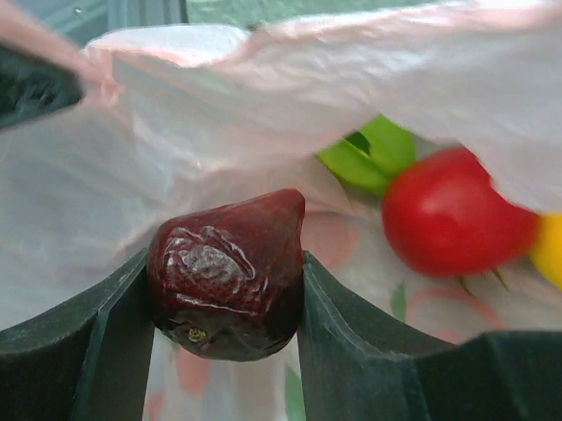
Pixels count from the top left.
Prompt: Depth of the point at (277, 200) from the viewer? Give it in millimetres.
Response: Estimated at 148 millimetres.

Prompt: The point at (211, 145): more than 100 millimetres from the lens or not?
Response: yep

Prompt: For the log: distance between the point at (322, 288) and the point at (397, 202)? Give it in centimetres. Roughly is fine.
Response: 15 centimetres

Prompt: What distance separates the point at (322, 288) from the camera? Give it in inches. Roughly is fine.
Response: It's roughly 4 inches from the lens.

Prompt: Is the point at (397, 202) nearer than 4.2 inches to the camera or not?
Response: nope

